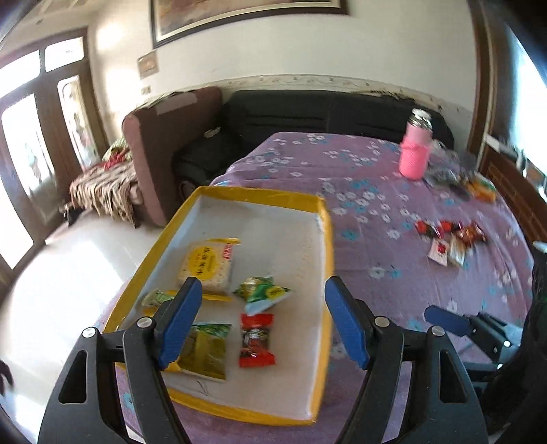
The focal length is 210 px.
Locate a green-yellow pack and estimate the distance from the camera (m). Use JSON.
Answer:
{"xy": [205, 352], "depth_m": 0.173}

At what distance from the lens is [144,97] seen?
6.175 ft

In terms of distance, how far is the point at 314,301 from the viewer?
0.784ft

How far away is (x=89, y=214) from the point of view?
1.811m

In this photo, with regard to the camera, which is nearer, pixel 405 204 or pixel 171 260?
pixel 171 260

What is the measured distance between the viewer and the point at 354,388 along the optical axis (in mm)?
151

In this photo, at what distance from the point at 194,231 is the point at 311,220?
0.195m

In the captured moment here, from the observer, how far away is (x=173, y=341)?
0.225 ft

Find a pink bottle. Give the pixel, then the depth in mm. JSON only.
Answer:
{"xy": [415, 150], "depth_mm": 404}

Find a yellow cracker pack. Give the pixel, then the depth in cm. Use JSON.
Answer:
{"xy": [207, 266], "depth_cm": 25.9}

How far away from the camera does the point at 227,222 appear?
34.8 centimetres

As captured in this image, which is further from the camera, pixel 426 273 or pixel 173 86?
pixel 173 86

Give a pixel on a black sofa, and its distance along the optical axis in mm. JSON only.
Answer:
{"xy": [325, 109], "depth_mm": 1341}

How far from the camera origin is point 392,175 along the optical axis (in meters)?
0.471

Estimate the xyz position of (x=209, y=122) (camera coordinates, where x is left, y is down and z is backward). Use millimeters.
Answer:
(446, -838, -1550)

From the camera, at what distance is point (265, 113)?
148.2cm

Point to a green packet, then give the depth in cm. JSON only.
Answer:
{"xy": [262, 294], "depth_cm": 21.6}

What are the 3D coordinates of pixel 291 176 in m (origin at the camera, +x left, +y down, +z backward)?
(-0.064, -0.108, -0.466)

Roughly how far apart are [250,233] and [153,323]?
0.263 m

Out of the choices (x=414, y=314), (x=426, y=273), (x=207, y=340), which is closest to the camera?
(x=207, y=340)

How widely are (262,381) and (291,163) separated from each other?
479 mm

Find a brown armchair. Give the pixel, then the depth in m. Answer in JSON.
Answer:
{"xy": [164, 143], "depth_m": 1.200}

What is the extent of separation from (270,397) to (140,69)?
9.331ft
